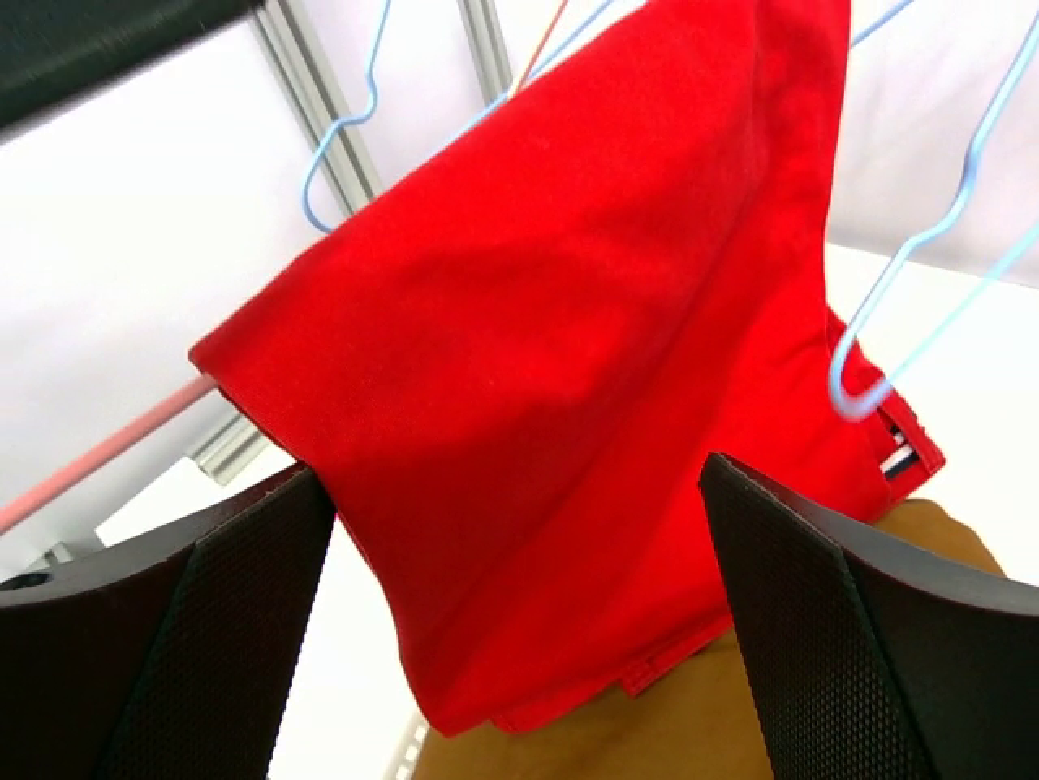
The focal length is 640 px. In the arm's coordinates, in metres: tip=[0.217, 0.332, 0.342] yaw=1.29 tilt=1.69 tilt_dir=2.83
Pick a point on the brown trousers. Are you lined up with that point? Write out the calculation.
Brown trousers: pixel (690, 730)
Where the gripper would land if lowered vertically: (629, 718)
Gap right in the image ~ 0.024 m
Gap up in the image ~ -0.009 m
Image right, in the arm's axes = (cos(yaw), sin(yaw)) = (cos(1.29), sin(1.29)) = (0.277, 0.961)
Image up, in the arm's axes = (-sin(yaw), cos(yaw)) = (-0.961, 0.277)
Move = gap right * image right + gap up * image up = 0.024 * (0.277, 0.961) + (-0.009) * (-0.961, 0.277) = (0.015, 0.021) m
Goal = tip + move = (0.217, 0.332) + (0.015, 0.021) = (0.232, 0.353) m
Length of the move = sqrt(0.015**2 + 0.021**2) = 0.026 m
Lined up (within 0.02 m)? 0.026 >= 0.02, so no
